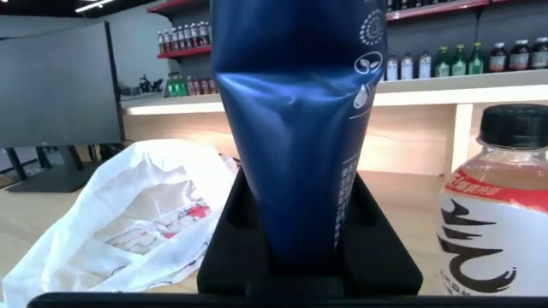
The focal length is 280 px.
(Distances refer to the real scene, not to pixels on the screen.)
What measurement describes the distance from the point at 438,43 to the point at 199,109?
1629 millimetres

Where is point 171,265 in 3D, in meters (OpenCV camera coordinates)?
(-0.130, 0.143, 0.354)

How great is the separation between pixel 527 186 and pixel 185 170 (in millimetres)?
511

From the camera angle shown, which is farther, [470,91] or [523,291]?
[470,91]

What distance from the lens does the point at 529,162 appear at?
141 millimetres

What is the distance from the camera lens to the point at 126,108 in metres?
0.707

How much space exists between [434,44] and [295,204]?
195.9 centimetres

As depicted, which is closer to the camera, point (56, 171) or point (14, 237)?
point (14, 237)

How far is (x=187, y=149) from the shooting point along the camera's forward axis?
1.772 ft

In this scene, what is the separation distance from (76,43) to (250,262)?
0.800 meters

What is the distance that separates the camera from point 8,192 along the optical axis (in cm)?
77.7

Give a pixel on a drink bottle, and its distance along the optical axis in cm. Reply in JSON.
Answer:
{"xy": [496, 213], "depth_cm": 13.9}

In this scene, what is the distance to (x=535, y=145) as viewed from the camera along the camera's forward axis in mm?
137

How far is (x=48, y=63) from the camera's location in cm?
68.9

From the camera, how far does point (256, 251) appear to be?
0.073 metres

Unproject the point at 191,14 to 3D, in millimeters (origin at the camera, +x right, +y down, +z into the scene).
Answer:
(-685, -1157, 2306)

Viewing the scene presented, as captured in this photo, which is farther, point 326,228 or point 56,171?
point 56,171

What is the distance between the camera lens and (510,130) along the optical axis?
0.475 ft

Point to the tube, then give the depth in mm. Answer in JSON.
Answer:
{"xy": [294, 128], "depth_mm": 53}
